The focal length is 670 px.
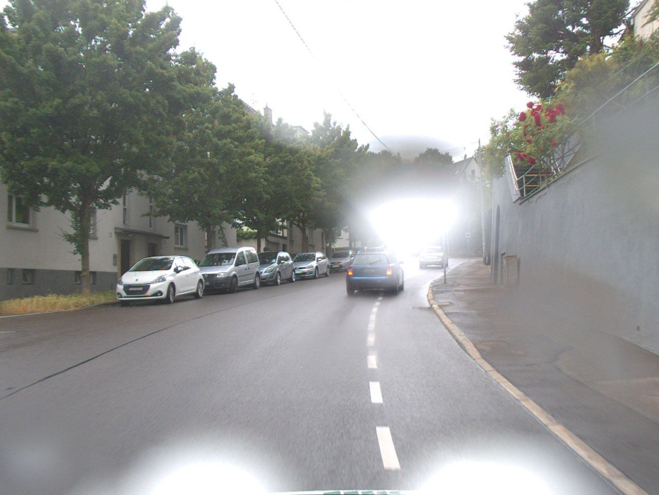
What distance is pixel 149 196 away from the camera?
1157 inches

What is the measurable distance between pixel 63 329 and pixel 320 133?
141 feet

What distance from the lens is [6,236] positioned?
913 inches

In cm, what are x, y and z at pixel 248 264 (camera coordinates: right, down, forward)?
(-342, 66, 2822)

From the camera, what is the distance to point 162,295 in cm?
2063

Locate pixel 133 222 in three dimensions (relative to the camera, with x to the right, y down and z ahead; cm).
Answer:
(-917, -111, 3132)

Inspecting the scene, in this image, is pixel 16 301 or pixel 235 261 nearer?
pixel 16 301

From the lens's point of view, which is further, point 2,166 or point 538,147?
point 2,166

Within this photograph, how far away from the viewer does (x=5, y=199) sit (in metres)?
23.3

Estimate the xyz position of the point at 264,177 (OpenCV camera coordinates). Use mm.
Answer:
(-3493, -3577, 35617)

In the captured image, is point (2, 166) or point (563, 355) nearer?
point (563, 355)

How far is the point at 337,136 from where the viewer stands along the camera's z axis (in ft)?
178

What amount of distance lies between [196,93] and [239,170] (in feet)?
29.2

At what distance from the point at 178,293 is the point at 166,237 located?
12.7 meters

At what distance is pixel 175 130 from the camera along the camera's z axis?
24.2m

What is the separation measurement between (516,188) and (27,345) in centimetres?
1537

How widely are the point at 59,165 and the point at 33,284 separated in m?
7.42

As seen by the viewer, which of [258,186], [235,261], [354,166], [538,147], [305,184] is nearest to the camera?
[538,147]

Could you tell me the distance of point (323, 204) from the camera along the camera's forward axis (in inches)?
1803

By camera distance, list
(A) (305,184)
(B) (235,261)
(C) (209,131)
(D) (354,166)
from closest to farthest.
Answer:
(B) (235,261)
(C) (209,131)
(A) (305,184)
(D) (354,166)

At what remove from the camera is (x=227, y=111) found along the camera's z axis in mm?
31700

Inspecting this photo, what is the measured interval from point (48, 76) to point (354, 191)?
34771 mm

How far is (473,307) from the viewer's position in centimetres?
1594
